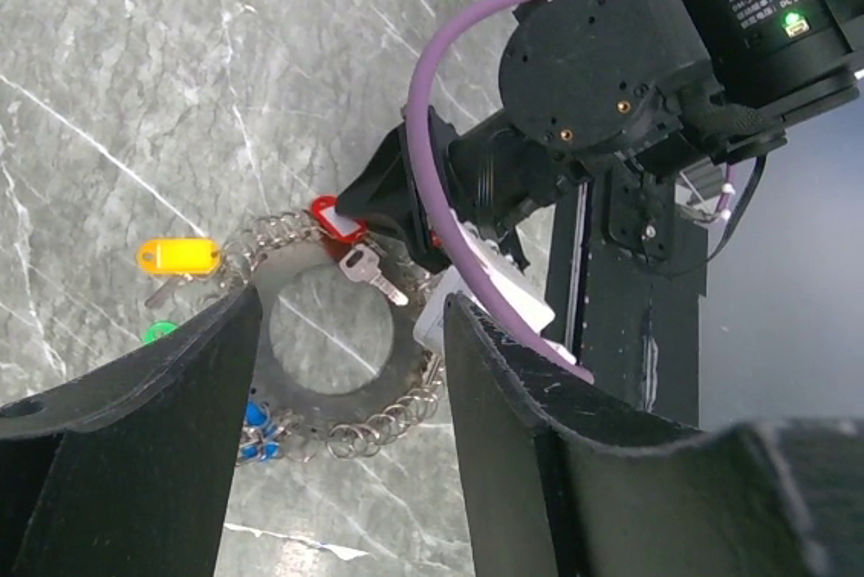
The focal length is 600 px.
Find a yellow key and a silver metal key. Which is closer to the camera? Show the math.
Yellow key: pixel (162, 254), depth ~ 36.3 cm
Silver metal key: pixel (360, 265), depth ~ 40.3 cm
Comparison: 36.3 < 40.3
Closer to the camera: yellow key
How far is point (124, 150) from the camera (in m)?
0.379
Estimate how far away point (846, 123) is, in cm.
67.9
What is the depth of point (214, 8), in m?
0.432
